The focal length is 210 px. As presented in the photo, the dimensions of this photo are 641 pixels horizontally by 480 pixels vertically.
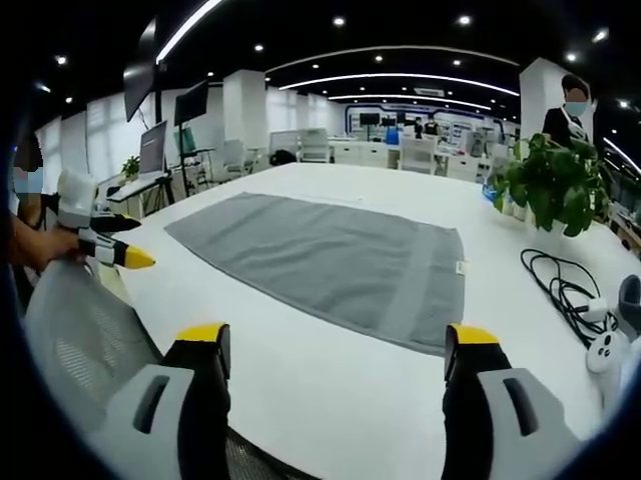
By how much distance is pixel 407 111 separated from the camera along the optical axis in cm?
540.3

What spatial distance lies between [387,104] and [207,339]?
7.008m

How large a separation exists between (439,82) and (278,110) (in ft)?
15.276

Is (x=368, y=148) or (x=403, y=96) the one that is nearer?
(x=368, y=148)

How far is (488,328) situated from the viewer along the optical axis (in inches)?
7.65

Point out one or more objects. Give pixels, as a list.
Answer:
- plant [556, 180]

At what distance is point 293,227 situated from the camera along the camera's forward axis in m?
0.456

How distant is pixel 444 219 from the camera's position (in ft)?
1.603

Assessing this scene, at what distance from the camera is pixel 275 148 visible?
9.505 ft

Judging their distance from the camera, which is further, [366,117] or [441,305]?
[366,117]

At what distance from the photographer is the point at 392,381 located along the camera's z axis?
0.161 metres

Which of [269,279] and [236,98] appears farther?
[236,98]

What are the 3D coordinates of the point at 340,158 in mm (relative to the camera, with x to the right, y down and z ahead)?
(127, -1078, 2908)

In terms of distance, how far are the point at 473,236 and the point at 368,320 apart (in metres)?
0.343

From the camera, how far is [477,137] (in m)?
2.486

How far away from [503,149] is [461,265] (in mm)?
3230

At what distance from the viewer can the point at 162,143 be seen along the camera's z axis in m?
0.624

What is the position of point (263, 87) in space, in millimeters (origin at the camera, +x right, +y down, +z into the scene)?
(-1588, -3460, 3961)
